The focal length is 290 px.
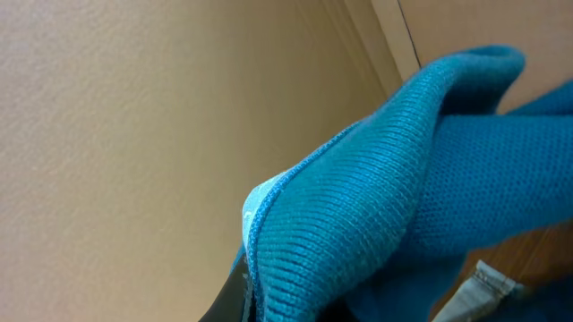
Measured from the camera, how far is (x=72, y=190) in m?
0.229

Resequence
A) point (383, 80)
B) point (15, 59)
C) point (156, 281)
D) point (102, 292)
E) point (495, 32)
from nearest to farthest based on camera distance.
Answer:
point (15, 59) < point (102, 292) < point (156, 281) < point (495, 32) < point (383, 80)

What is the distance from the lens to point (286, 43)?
0.309 meters

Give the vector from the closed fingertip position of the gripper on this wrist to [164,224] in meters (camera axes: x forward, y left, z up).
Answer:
(0.181, 0.113, -0.026)

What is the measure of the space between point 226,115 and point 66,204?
15.2 centimetres

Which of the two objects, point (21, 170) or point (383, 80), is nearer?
point (21, 170)

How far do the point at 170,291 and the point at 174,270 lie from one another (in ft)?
0.074

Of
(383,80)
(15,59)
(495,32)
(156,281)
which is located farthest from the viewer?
(383,80)

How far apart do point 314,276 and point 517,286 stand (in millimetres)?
327

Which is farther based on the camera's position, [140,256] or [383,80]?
[383,80]

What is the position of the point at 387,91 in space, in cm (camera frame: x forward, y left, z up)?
(41.0, -14.7, 9.7)

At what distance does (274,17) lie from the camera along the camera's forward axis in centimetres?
29.5

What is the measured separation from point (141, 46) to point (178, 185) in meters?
0.124

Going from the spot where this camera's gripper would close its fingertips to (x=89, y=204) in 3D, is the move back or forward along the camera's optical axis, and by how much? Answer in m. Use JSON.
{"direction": "forward", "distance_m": 0.143}

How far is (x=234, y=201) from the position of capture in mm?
312

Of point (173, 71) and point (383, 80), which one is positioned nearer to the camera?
point (173, 71)

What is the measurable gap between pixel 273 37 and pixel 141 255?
25.0 centimetres

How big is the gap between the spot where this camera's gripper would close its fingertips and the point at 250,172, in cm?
22.5

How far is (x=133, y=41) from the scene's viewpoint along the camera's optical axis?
0.760 ft

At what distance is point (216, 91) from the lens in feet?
0.910

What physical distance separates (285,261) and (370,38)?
37.7 centimetres

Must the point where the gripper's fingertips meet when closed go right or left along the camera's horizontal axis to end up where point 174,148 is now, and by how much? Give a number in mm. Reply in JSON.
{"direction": "left", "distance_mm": 100}

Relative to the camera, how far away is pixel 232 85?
285mm

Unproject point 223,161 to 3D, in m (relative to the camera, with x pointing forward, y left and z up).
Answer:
(0.296, 0.061, -0.001)

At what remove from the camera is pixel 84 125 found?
225 mm

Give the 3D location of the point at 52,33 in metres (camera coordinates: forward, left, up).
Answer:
(0.203, 0.163, 0.090)

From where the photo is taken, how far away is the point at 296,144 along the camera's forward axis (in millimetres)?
343
